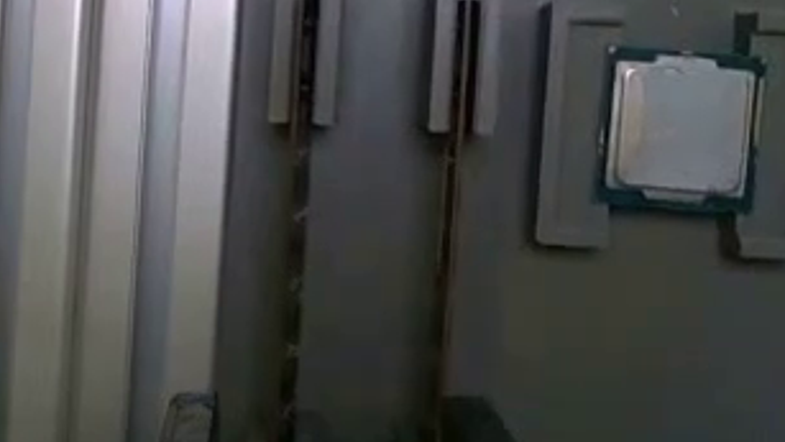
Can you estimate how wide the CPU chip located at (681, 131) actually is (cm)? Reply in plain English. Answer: Probably around 3.4 cm.
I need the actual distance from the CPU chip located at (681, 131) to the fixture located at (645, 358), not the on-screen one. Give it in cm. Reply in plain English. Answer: The distance is about 5.7 cm.
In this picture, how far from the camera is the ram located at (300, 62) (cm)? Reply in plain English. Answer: Around 23.4 cm.
